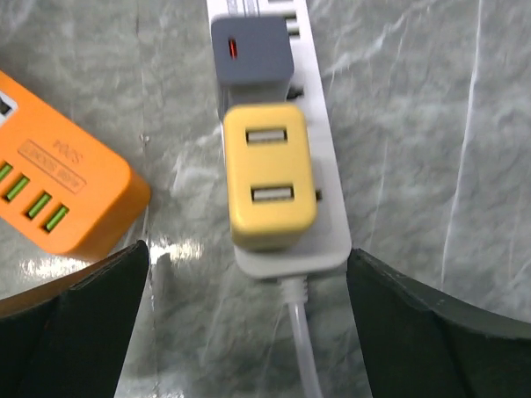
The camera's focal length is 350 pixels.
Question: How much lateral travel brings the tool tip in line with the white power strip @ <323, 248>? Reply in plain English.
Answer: The left/right displacement of the white power strip @ <323, 248> relative to the tool tip is 3.2cm to the right.

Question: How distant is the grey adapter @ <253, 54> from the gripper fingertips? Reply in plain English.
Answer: The grey adapter @ <253, 54> is located 7.9cm from the end effector's fingertips.

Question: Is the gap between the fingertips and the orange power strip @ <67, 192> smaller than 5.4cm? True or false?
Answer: false

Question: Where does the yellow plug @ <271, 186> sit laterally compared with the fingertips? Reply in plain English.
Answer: In the left-right direction, the yellow plug @ <271, 186> is displaced from the claw by 0.9cm to the right.

